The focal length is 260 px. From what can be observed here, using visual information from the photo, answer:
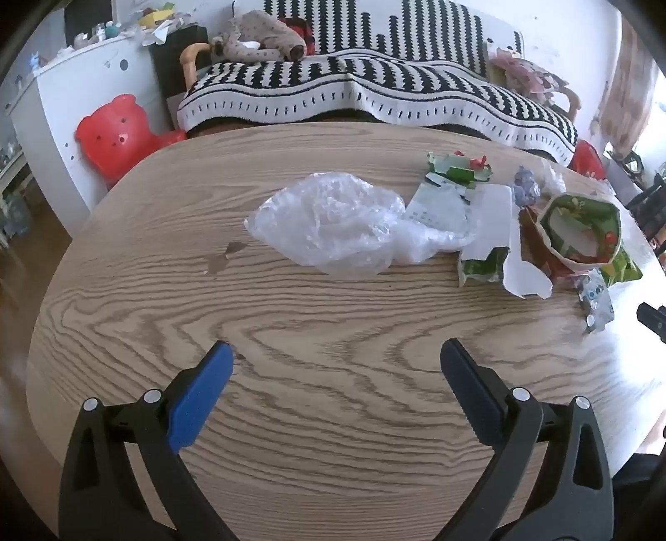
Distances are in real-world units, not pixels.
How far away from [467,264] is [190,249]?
24.0 centimetres

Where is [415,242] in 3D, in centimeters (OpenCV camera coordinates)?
(5.7, -1.9, 17.3)

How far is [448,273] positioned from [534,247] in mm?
105

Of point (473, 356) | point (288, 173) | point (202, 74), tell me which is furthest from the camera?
point (202, 74)

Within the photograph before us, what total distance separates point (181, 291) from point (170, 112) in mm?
1543

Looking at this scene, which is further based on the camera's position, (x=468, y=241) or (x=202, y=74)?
(x=202, y=74)

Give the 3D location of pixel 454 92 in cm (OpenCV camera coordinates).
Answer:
(41.2, -60.8, 64.7)

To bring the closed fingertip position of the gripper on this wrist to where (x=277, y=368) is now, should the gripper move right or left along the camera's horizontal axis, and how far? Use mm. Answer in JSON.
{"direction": "left", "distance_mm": 36}

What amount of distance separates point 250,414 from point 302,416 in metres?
0.032

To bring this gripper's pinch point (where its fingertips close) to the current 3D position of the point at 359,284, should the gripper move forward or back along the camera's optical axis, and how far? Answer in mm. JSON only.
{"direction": "forward", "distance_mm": 61}

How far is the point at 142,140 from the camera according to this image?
2.404 ft

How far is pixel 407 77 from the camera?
2.148 feet

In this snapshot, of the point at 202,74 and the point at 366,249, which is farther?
the point at 202,74

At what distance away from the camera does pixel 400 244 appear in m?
0.175

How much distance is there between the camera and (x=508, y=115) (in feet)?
2.146

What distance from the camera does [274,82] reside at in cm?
66.0

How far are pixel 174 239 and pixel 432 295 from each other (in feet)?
0.805

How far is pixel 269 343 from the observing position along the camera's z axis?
163mm

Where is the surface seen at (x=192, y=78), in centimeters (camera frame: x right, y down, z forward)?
(-54.1, -73.4, 66.1)

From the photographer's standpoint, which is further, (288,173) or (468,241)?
(288,173)

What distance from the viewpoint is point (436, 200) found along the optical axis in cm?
23.6

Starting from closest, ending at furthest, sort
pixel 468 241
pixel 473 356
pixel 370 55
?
1. pixel 473 356
2. pixel 468 241
3. pixel 370 55

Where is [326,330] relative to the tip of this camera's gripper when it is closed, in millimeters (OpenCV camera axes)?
(-5, 6, 39)

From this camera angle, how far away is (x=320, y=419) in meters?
0.134

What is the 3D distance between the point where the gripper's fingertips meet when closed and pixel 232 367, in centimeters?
5.4

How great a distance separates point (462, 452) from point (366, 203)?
0.183m

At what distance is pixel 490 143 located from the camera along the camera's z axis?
14.79 inches
